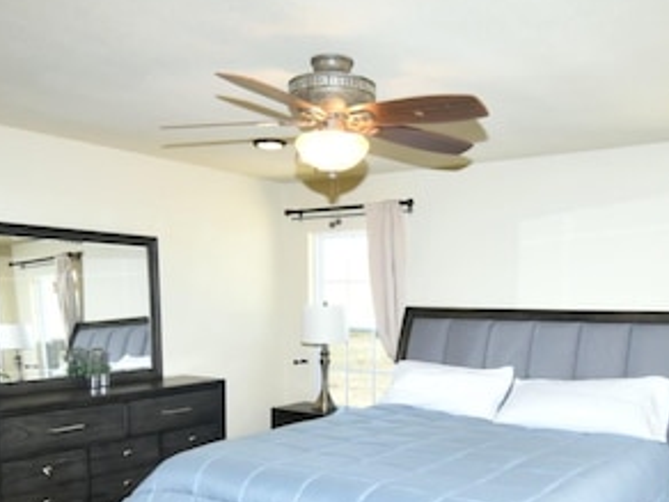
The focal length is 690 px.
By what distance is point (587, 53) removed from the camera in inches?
106

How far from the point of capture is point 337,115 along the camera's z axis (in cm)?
262

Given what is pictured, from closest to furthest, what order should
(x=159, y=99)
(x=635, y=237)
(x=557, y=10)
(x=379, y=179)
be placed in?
(x=557, y=10) < (x=159, y=99) < (x=635, y=237) < (x=379, y=179)

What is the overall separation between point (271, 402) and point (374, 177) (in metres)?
2.05

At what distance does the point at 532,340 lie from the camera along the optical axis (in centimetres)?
436

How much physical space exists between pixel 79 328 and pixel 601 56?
11.3ft

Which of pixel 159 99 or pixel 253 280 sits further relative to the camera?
pixel 253 280

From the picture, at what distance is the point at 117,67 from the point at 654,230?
307 cm

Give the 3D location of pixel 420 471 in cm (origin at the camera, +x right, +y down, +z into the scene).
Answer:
(36, 92, 274)

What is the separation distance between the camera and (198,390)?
14.7 ft

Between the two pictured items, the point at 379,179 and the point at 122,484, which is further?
the point at 379,179

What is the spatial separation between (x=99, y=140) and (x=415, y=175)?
2140 millimetres

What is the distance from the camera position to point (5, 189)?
4.21 meters

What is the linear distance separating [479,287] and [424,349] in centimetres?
58

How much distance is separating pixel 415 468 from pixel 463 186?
8.54 ft

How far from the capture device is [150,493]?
3032 mm

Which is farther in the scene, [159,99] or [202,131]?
[202,131]

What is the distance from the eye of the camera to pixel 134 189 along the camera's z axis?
191 inches

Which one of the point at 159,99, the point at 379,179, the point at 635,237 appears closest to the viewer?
the point at 159,99

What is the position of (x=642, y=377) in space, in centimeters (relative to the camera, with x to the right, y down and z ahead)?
(181, 74, 382)

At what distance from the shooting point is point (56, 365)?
14.3 feet

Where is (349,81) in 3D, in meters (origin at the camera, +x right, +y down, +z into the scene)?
(0.07, -0.63, 2.72)

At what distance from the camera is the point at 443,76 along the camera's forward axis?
3004 millimetres
